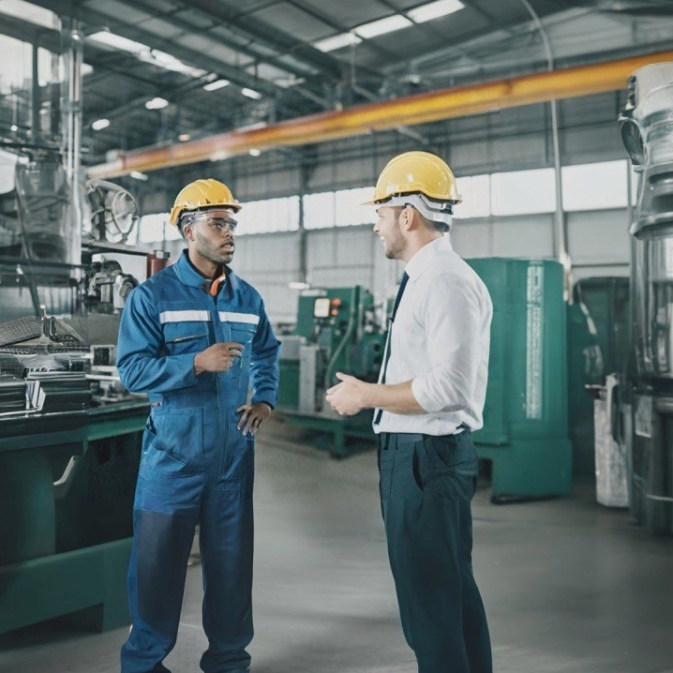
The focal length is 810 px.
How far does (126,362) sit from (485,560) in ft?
9.58

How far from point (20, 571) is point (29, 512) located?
208 millimetres

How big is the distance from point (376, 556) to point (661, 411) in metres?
2.05

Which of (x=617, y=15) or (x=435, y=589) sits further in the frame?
(x=617, y=15)

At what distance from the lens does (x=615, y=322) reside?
24.5 feet

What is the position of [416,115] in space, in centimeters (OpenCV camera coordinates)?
(89, -247, 900)

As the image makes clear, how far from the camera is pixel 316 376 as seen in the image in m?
9.08

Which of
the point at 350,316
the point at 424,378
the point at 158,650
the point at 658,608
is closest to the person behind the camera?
the point at 424,378

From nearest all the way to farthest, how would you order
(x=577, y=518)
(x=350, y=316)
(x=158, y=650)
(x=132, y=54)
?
(x=158, y=650)
(x=577, y=518)
(x=350, y=316)
(x=132, y=54)

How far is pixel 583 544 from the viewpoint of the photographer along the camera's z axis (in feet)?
16.9

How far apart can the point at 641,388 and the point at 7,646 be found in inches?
163

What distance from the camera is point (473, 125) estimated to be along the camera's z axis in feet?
45.6

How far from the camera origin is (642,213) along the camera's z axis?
5.43 metres

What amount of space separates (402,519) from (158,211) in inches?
698

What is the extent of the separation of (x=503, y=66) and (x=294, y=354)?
5653 mm

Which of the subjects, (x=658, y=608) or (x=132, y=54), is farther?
(x=132, y=54)

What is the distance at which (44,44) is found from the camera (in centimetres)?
985

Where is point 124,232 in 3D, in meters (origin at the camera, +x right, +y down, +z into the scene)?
(-1.39, -0.68, 5.22)

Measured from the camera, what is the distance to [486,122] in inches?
540

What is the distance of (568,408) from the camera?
736 centimetres

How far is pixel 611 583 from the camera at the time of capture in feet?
14.2

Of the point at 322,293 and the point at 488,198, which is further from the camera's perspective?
the point at 488,198

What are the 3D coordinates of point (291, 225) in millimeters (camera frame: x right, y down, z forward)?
(-921, -2296, 16596)
